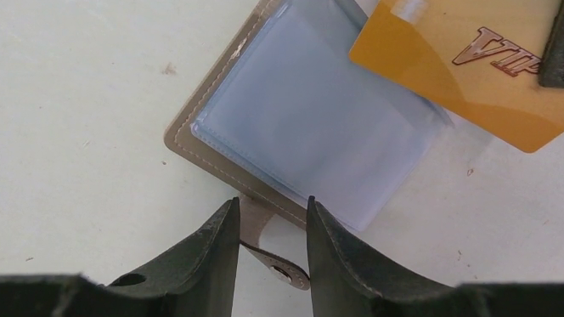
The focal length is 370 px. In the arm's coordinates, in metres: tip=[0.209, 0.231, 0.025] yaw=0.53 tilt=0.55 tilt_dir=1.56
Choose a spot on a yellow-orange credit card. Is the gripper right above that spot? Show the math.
Yellow-orange credit card: at (465, 55)
Going straight down, the gripper lands at: (264, 194)
Gap right in the picture ≈ 0.063 m
Gap up in the picture ≈ 0.060 m
Picture right, in the arm's axes = (cos(yaw), sin(yaw)) = (cos(0.53), sin(0.53)) = (0.863, 0.506)
Picture up, in the arm's axes = (-sin(yaw), cos(yaw)) = (-0.506, 0.863)
Move = gap right * picture right + gap up * picture up = 0.063 * (0.863, 0.506) + 0.060 * (-0.506, 0.863) = (0.024, 0.084) m
Target = tip + move = (0.209, 0.231) + (0.024, 0.084) = (0.233, 0.315) m
Length of the move = sqrt(0.024^2 + 0.084^2) = 0.087 m
Lined up (within 0.02 m)? 0.087 >= 0.02, so no
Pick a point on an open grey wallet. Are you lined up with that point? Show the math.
Open grey wallet: at (294, 122)
Going straight down, the gripper lands at: (264, 194)
Gap right in the picture ≈ 0.010 m
Gap up in the picture ≈ 0.033 m
Picture right, in the arm's axes = (cos(yaw), sin(yaw)) = (cos(0.53), sin(0.53)) = (0.863, 0.506)
Picture up, in the arm's axes = (-sin(yaw), cos(yaw)) = (-0.506, 0.863)
Move = gap right * picture right + gap up * picture up = 0.010 * (0.863, 0.506) + 0.033 * (-0.506, 0.863) = (-0.008, 0.034) m
Target = tip + move = (0.209, 0.231) + (-0.008, 0.034) = (0.201, 0.265) m
Length of the move = sqrt((-0.008)^2 + 0.034^2) = 0.035 m
Lined up (within 0.02 m)? 0.035 >= 0.02, so no
